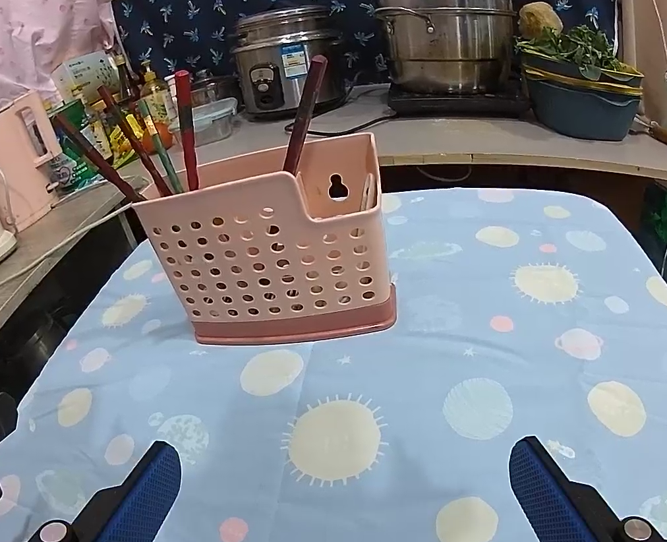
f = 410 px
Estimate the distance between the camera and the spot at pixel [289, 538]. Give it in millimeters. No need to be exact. The spot at pixel [289, 538] has a depth from the camera of 198 mm.
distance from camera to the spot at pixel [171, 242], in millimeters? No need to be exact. The spot at pixel [171, 242] lies at roughly 300 mm from the camera.
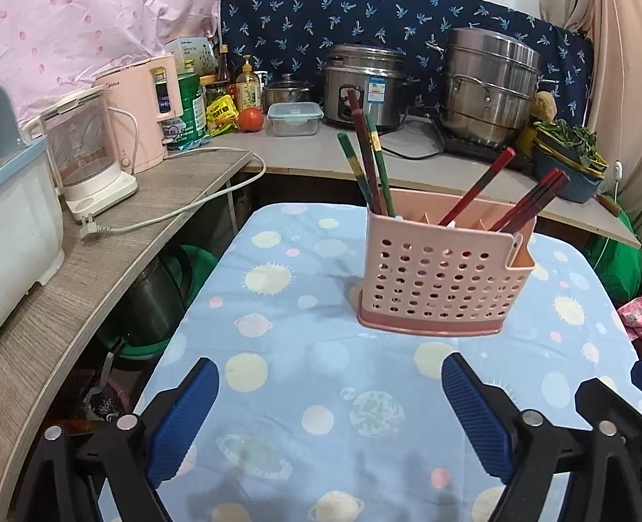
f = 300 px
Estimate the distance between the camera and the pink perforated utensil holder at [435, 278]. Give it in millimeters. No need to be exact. The pink perforated utensil holder at [435, 278] has a depth from the camera of 276 mm.
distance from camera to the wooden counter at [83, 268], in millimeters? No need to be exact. The wooden counter at [83, 268] lies at roughly 312 mm from the camera.
